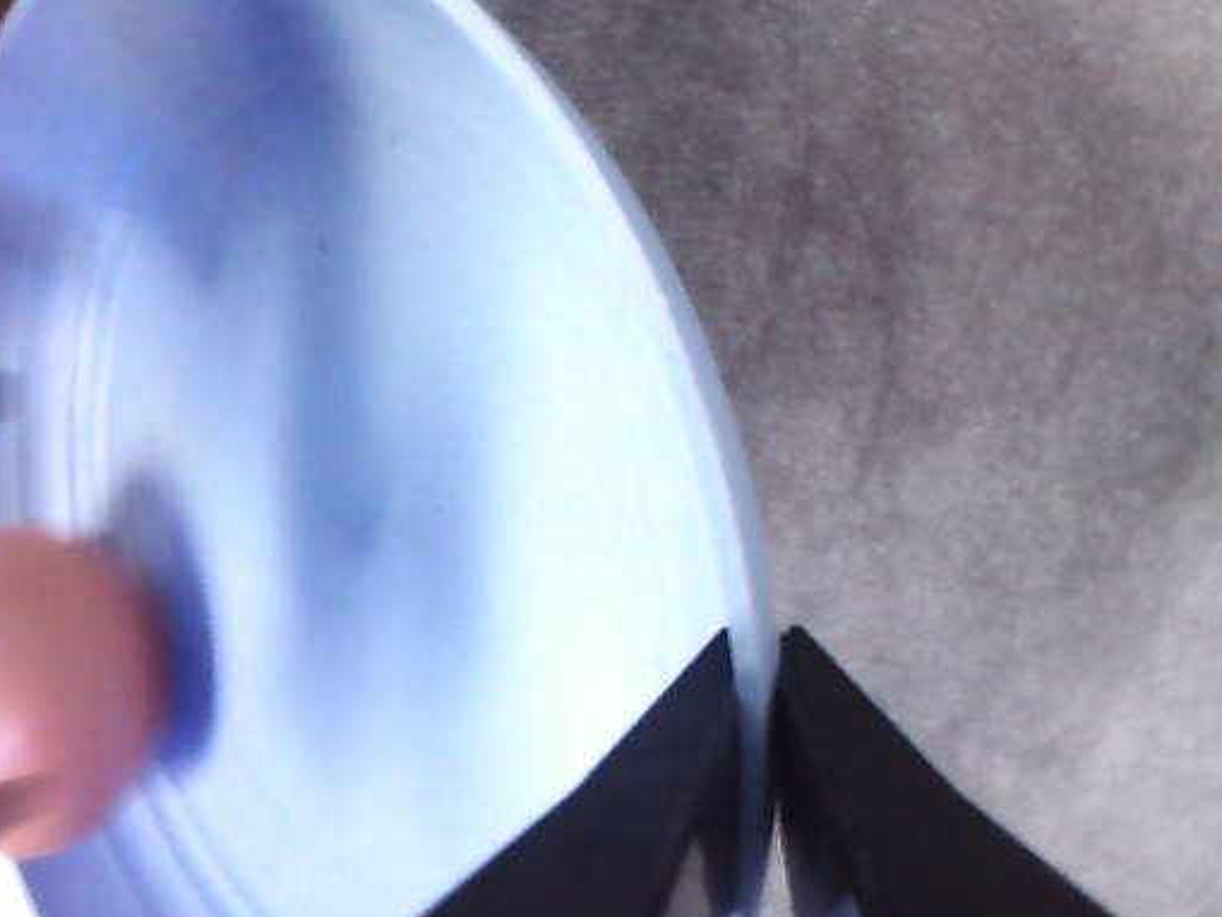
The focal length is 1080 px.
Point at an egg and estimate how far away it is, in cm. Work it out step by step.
Position in the image: (68, 642)
Edges: (68, 541), (68, 843)
Apparent size = 843 - 541 = 302 px
Physical size ≈ 5.1 cm
Distance = focal length · physical size / apparent size = 1080 · 5.1 / 302 = 18.2 cm
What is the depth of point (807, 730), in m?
0.096
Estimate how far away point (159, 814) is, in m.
0.190
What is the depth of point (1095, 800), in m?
0.185
